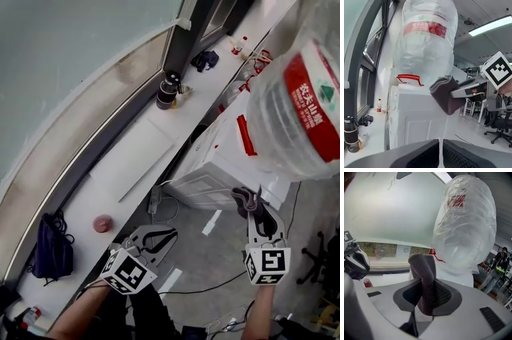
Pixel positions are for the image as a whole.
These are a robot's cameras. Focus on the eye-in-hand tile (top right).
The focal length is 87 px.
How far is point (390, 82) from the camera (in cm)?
139.5
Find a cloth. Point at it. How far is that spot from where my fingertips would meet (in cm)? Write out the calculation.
Where the fingertips would meet: pixel (446, 136), depth ≈ 11.0 cm
Cloth: pixel (443, 94), depth ≈ 26.9 cm
Ahead = object depth - fingertip depth = 26.9 - 11.0 = 15.9 cm
Right of the fingertips ≈ 0.3 cm
Down from the fingertips ≈ -5.7 cm
Distance = √(ahead² + right² + down²) = √(15.9² + 0.3² + (-5.7)²) = 16.9 cm
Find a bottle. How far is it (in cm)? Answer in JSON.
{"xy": [427, 33], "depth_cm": 28.5}
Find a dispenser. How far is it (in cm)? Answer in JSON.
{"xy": [412, 115], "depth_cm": 26.9}
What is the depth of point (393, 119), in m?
0.315
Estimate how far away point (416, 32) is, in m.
0.284
